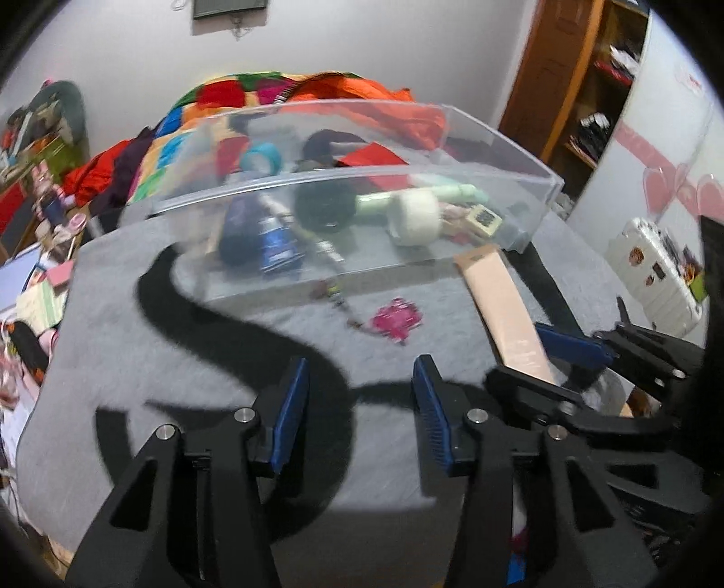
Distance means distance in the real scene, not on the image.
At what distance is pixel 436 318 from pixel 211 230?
13.0 cm

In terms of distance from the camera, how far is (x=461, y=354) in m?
0.143

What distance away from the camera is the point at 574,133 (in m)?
0.949

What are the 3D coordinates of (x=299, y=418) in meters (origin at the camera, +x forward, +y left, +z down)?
(0.095, 0.023, 0.047)

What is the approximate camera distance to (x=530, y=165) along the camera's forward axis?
0.582ft

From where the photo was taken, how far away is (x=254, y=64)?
42.91 inches

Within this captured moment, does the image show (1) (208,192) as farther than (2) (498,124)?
No

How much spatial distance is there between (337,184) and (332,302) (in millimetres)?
68

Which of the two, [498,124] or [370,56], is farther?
[498,124]

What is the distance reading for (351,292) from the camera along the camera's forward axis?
165mm

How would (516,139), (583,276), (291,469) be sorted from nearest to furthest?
(291,469)
(583,276)
(516,139)

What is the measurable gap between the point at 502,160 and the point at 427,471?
0.242 meters

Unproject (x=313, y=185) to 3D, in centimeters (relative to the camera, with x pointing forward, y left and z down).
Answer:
(11.3, 2.1, -4.7)

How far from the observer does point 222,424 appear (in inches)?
2.68

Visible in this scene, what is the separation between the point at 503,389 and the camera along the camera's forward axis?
119mm

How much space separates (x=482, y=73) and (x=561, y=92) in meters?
0.656

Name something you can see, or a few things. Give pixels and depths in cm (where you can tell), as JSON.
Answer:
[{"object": "small pink wrapper", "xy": [396, 319], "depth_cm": 15.5}, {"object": "clear plastic bin", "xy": [343, 185]}, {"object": "grey blanket", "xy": [135, 343], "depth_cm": 12.3}, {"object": "little keychain", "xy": [337, 296], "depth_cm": 16.2}]

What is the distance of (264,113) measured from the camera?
19.9 cm
